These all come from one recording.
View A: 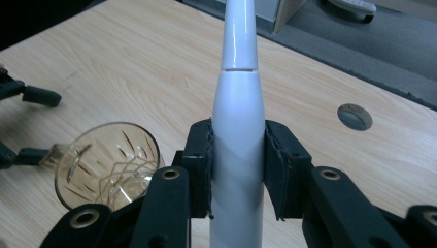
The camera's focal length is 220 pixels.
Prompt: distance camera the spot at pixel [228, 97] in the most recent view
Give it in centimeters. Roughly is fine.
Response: The depth is 9 cm.

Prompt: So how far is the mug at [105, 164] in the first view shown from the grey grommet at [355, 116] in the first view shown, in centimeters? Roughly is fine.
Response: 34 cm

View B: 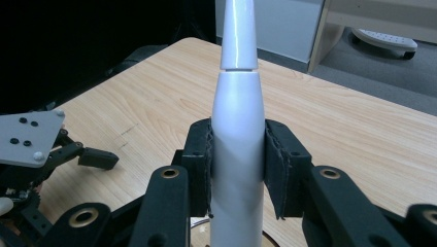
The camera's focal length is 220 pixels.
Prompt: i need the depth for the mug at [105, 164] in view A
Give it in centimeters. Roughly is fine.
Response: 21 cm or so.

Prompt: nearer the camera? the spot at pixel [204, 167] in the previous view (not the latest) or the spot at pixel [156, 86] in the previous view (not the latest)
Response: the spot at pixel [204, 167] in the previous view (not the latest)

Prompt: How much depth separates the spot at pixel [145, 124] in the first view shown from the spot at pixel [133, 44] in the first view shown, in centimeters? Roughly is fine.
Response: Around 10 cm deeper.

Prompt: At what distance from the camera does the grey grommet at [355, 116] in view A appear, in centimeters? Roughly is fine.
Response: Roughly 33 cm.

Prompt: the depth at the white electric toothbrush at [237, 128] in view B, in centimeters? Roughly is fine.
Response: 9 cm from the camera.

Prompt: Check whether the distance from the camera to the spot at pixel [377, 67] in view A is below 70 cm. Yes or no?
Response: no

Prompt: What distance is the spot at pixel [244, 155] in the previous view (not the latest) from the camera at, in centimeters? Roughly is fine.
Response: About 9 cm.

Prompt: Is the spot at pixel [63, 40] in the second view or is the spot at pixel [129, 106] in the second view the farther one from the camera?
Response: The spot at pixel [63, 40] in the second view is more distant.

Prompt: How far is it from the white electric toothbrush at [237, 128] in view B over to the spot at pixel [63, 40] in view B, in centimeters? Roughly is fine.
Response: It comes to 140 cm.

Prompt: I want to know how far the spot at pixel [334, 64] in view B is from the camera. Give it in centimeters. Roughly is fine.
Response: Roughly 146 cm.

